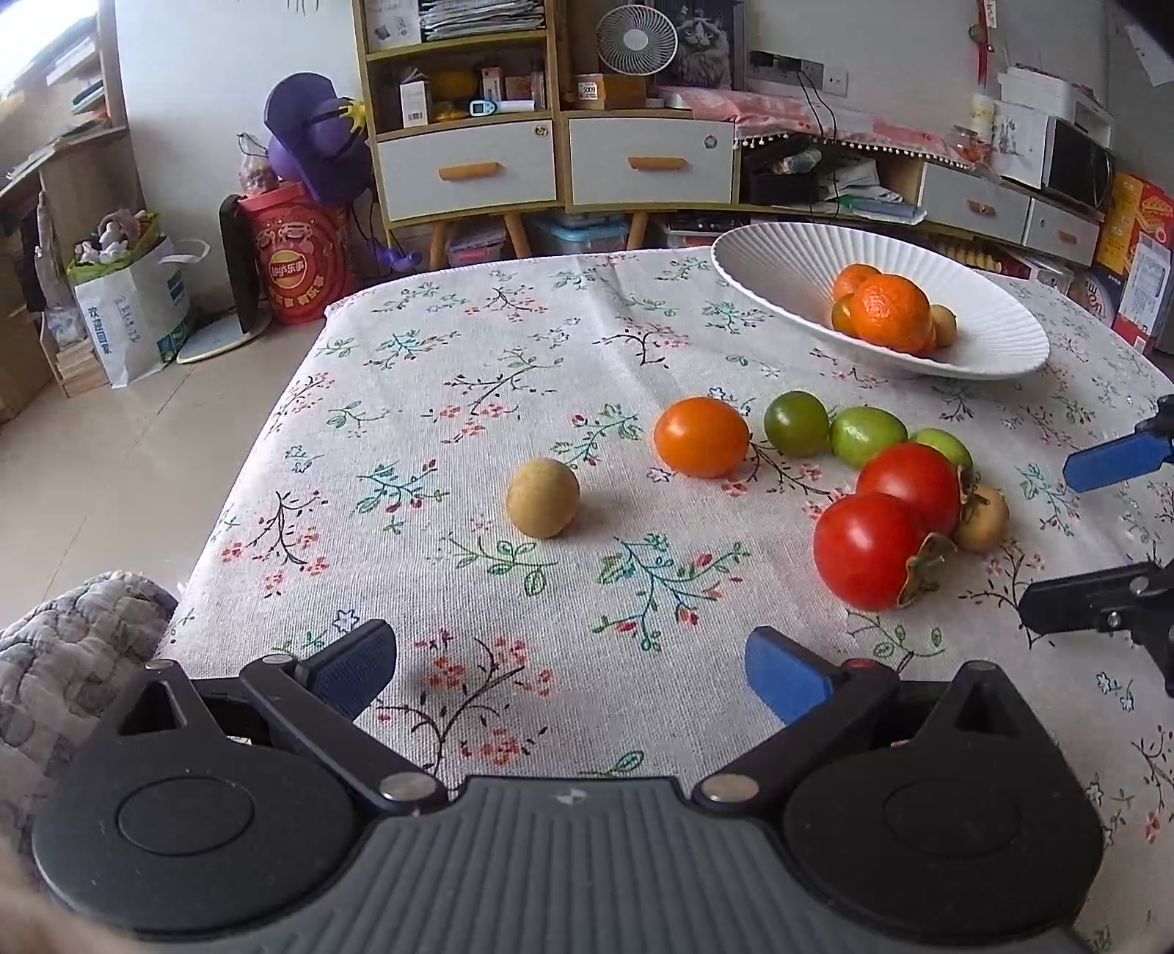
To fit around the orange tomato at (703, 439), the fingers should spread 1.4 in.
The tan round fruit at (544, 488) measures 1.0 in across.
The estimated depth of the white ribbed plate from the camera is 12.2 in.
